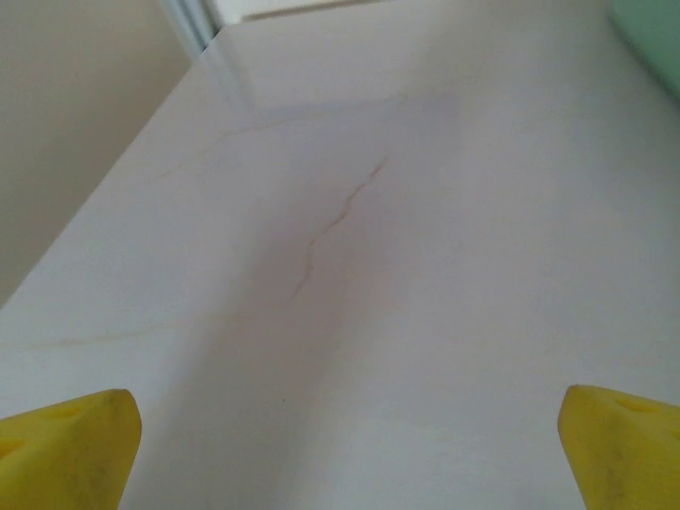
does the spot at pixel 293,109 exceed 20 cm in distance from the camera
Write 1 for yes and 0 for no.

1

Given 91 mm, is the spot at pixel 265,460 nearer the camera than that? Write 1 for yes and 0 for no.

0

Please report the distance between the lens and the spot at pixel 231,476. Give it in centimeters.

15.8 cm.

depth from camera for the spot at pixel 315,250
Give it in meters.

0.218 m.

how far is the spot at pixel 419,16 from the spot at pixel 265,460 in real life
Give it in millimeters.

354 mm.

